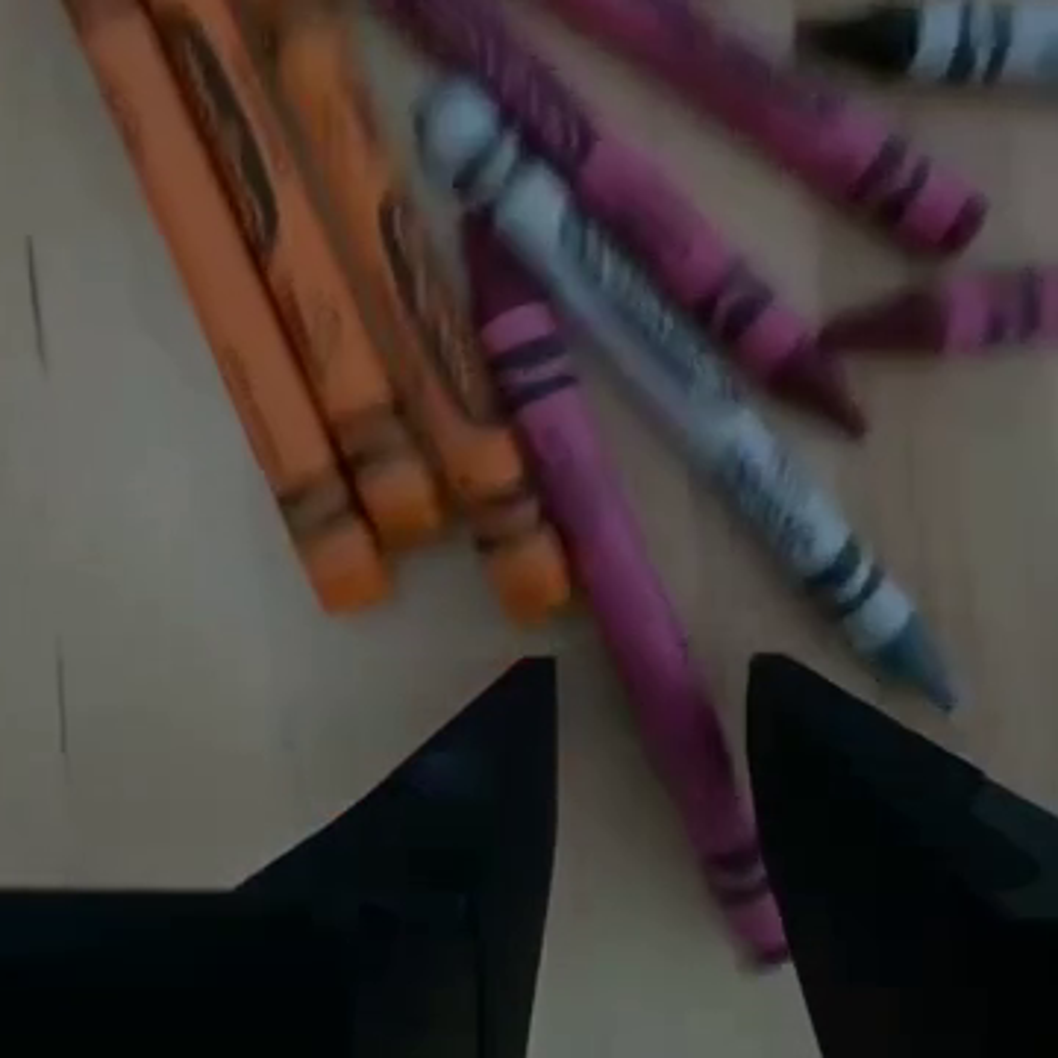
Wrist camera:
Before I go further, how long is the pink crayon at (524, 348)? Measure in centimeters. Format: JSON -> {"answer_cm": 9.1}
